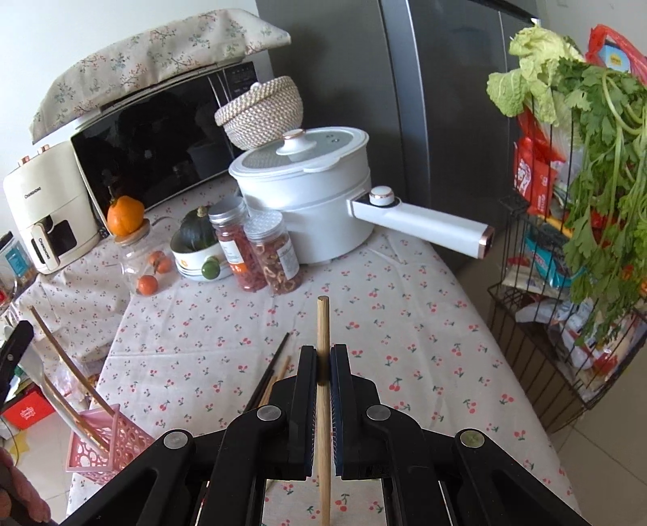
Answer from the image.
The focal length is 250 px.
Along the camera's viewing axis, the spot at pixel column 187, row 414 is 32.1 cm out.
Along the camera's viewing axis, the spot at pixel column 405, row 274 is 45.0 cm out.
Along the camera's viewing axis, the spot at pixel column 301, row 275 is 48.5 cm out.
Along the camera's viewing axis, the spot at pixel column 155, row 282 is 53.2 cm out.
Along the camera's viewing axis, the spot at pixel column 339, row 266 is 49.6 cm out.
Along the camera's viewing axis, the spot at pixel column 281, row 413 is 7.6 cm out.
